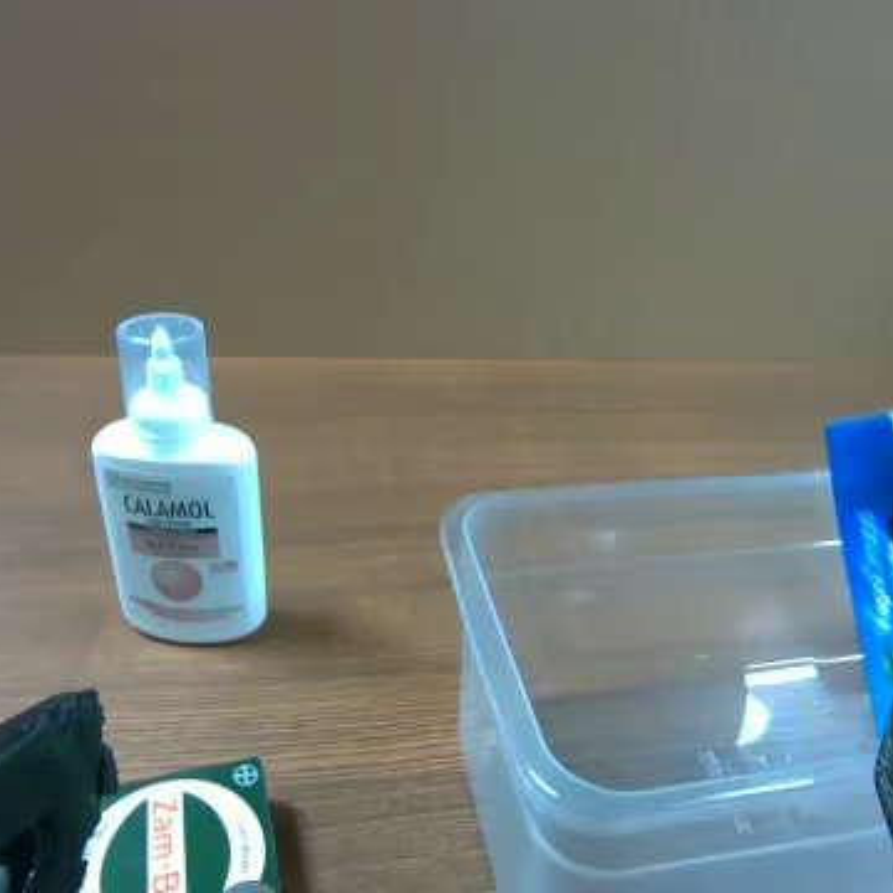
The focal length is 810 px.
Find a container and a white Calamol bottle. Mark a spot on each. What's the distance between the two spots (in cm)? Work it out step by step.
Container: pixel (670, 735), depth ≈ 32.2 cm
White Calamol bottle: pixel (174, 460), depth ≈ 29.4 cm
Gap across the image ≈ 21.8 cm
Depth gap = 32.2 - 29.4 = 2.8 cm
Straight-line distance = sqrt(gap across the image^2 + depth gap^2) = sqrt(21.8^2 + 2.8^2) = 22.0 cm
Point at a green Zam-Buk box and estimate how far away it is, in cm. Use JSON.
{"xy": [184, 834], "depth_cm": 23.7}
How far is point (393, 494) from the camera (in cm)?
45.8
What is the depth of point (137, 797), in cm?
24.7
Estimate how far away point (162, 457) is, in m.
0.29
